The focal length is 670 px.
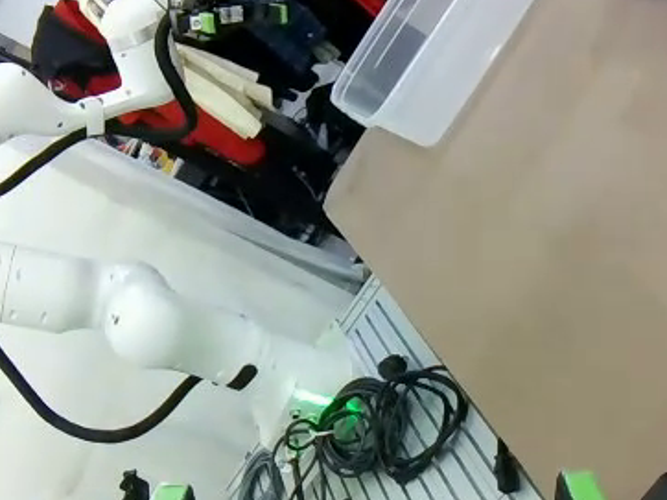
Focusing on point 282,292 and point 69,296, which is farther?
point 282,292

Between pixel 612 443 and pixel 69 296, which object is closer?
pixel 612 443

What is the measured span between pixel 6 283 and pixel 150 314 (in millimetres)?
199

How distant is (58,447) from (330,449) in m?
1.605

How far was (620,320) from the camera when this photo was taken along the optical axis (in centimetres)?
48.6

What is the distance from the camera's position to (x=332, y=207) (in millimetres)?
1031

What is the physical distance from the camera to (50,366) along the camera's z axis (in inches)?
74.58

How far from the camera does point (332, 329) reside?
1.126 m

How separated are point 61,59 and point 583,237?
1.834 m

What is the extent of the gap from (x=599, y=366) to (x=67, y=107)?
2.559 ft

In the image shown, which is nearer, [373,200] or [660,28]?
[660,28]

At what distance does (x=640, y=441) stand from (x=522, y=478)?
0.897 ft

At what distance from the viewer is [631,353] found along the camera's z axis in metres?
0.464

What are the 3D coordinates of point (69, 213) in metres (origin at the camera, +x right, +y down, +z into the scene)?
(-0.777, -0.117, 1.857)

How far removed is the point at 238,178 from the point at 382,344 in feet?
4.942

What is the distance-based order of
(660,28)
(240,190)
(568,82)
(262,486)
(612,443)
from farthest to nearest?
(240,190) → (262,486) → (568,82) → (660,28) → (612,443)

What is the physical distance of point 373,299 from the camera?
107.7 centimetres

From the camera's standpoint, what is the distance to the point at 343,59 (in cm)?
201.0

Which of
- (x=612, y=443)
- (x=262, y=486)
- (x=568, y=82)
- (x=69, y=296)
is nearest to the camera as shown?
(x=612, y=443)

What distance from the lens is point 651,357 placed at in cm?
44.5

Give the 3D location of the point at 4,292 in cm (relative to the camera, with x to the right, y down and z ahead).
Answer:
(-43.0, 4.8, 79.7)

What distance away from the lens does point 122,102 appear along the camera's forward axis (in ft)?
3.098

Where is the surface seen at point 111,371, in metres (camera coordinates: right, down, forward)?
(-0.690, 0.366, 1.961)
